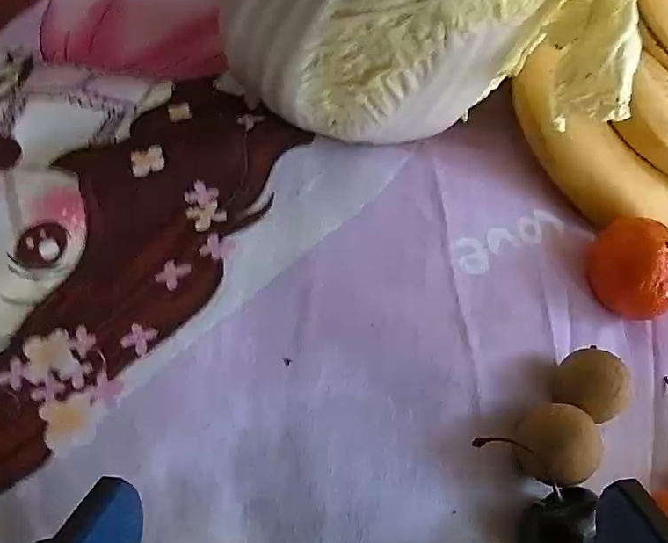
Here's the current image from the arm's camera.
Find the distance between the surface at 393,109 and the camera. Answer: 17.8 cm
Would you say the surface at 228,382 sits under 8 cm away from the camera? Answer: nope
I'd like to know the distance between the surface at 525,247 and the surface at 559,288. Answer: 2.0 cm
